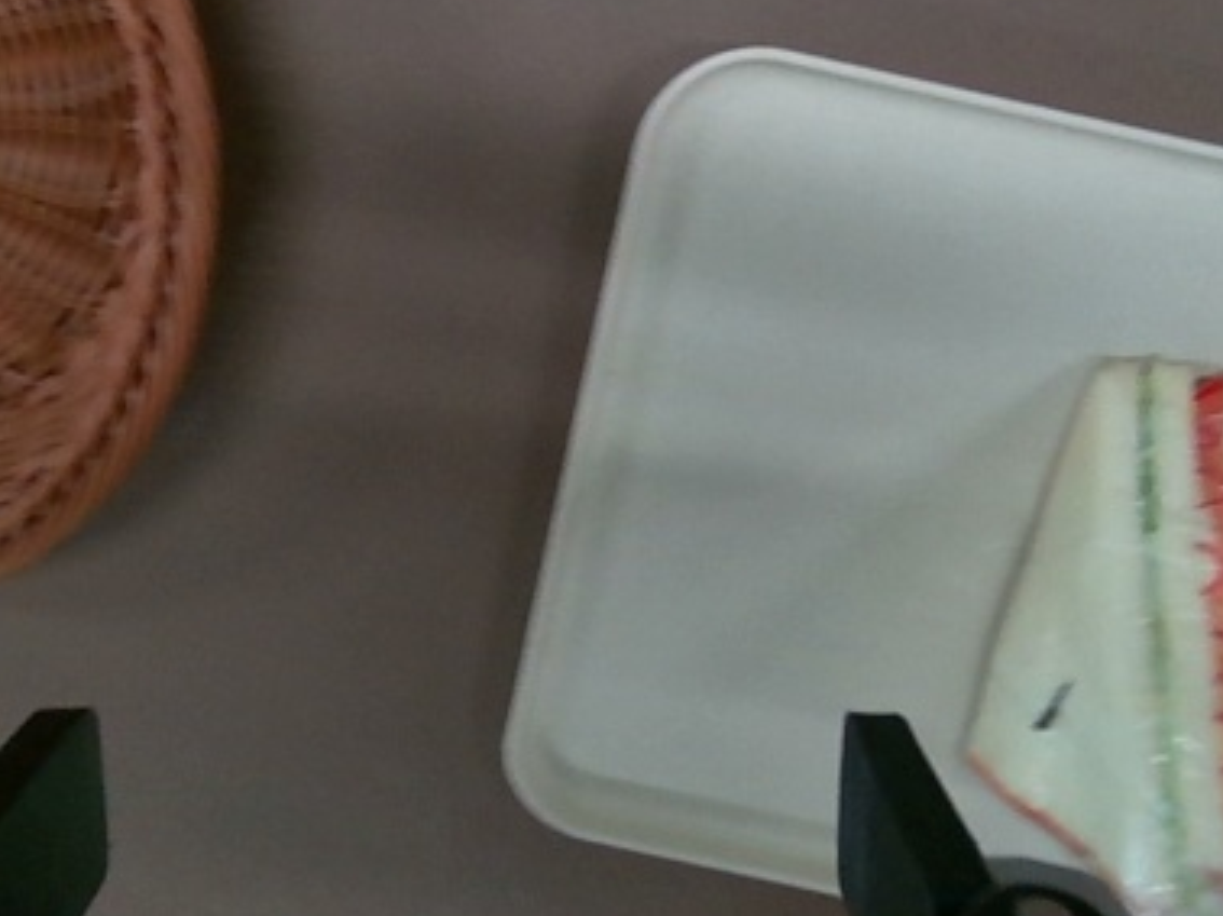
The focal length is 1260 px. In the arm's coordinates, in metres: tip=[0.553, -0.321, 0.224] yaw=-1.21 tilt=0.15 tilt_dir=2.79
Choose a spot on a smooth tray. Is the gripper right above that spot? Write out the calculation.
Smooth tray: at (865, 296)
Spot straight below the gripper: (599, 302)
Error right in the image ≈ 0.078 m
Error up in the image ≈ 0.003 m
Image right, in the arm's axes = (cos(yaw), sin(yaw)) = (cos(-1.21), sin(-1.21)) = (0.353, -0.936)
Image up, in the arm's axes = (-sin(yaw), cos(yaw)) = (0.936, 0.353)
Move = error right × image right + error up × image up = 0.078 × (0.353, -0.936) + 0.003 × (0.936, 0.353) = (0.030, -0.072) m
Goal = tip + move = (0.553, -0.321) + (0.030, -0.072) = (0.583, -0.393) m
Distance to move = √(0.030² + (-0.072)²) = 0.078 m
Lined up (within 0.02 m)? 0.078 ≥ 0.02, so no
